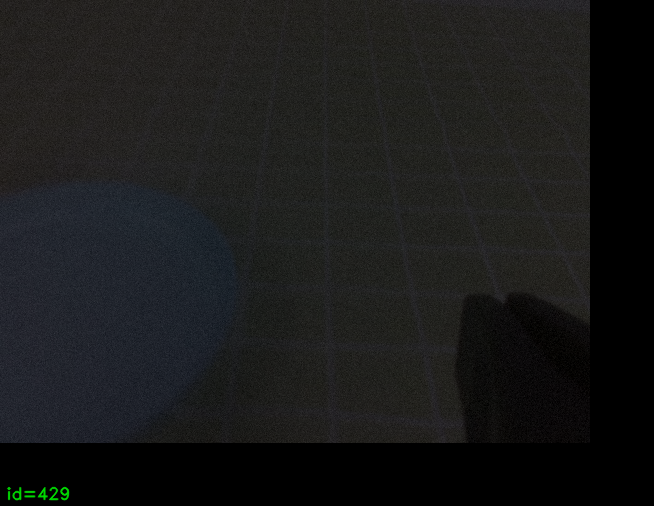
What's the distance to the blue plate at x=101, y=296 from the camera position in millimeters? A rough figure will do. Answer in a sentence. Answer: The z-distance from the camera to the blue plate at x=101, y=296 is 329 millimeters.
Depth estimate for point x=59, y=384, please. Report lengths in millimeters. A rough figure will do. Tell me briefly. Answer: Point x=59, y=384 lies at roughly 284 millimeters from the camera.
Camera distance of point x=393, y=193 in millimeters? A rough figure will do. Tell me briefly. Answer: The image puts point x=393, y=193 at a depth of 420 millimeters.
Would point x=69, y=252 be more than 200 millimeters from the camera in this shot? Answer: yes
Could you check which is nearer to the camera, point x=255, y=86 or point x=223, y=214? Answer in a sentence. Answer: Looking at point x=255, y=86 and point x=223, y=214, what sits nearer the lens is point x=223, y=214.
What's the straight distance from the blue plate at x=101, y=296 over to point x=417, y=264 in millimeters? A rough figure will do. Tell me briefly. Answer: Straight-line distance, the blue plate at x=101, y=296 to point x=417, y=264: 195 millimeters.
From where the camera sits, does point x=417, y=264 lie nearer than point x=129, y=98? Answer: yes
